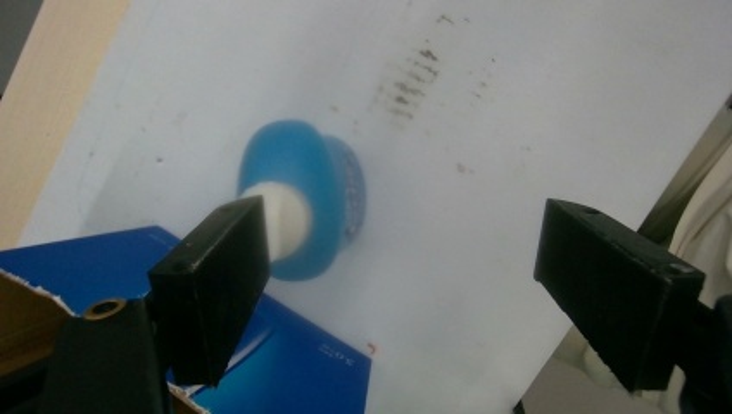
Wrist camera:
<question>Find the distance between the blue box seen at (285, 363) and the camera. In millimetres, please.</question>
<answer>Around 278 mm.</answer>
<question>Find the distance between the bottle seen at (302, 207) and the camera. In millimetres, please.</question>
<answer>Around 160 mm.</answer>
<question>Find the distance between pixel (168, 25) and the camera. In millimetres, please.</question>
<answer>Around 344 mm.</answer>
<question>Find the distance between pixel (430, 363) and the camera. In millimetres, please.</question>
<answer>Around 353 mm.</answer>
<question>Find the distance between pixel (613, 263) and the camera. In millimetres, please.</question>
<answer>Around 76 mm.</answer>
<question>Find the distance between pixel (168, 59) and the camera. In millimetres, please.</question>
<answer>Around 346 mm.</answer>
